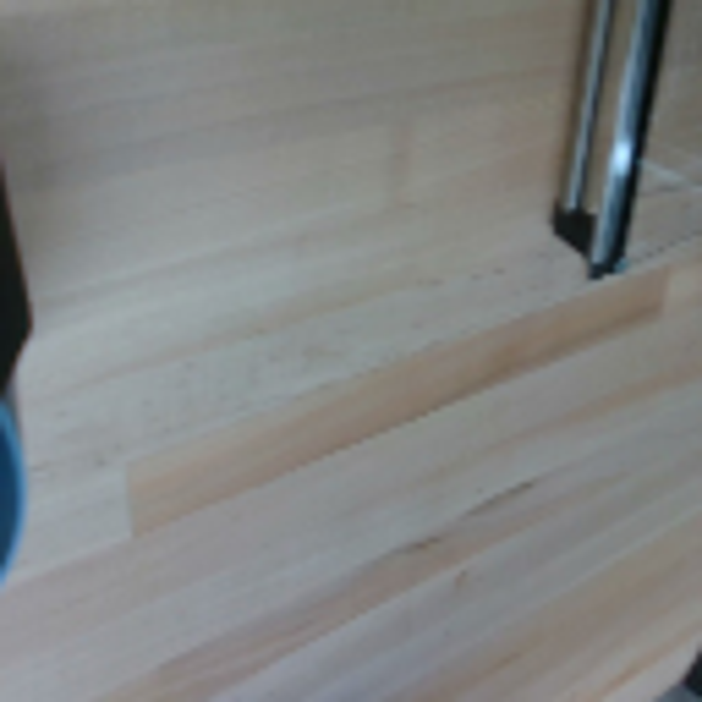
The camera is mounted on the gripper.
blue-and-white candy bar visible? no
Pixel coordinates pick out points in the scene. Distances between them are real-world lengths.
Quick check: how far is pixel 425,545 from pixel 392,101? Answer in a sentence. Pixel 425,545 and pixel 392,101 sit about 24.0 centimeters from each other.
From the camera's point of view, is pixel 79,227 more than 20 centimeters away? yes
